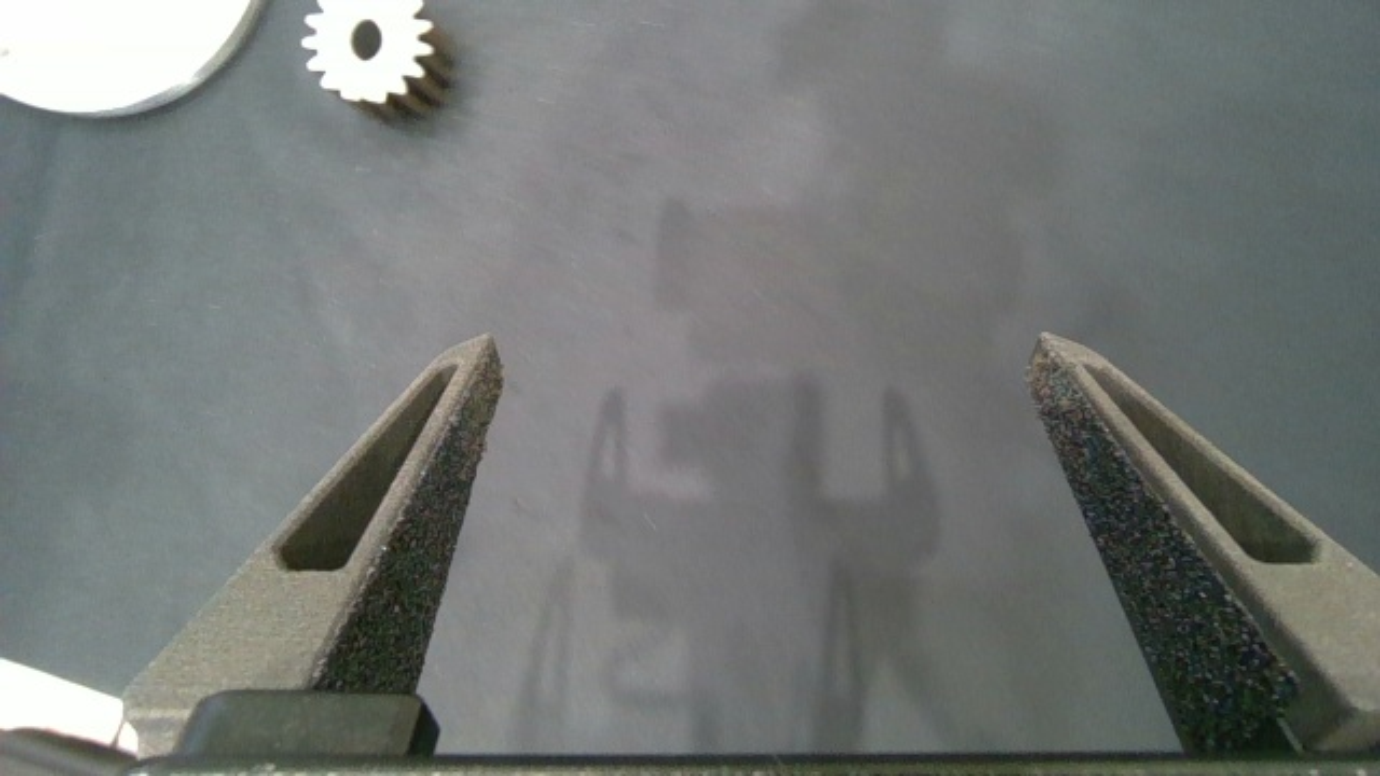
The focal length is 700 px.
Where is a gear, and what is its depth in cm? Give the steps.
Location: (380, 61)
Edge pixels: (311, 59), (451, 59)
Size in the image = 451 - 311 = 140 px
Real size ≈ 4.6 cm
Distance from the camera = focal length × real size / size in the image = 700 × 4.6 / 140 = 23.0 cm
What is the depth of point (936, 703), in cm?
25.6
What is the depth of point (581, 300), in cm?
26.1
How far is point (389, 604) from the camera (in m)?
0.082
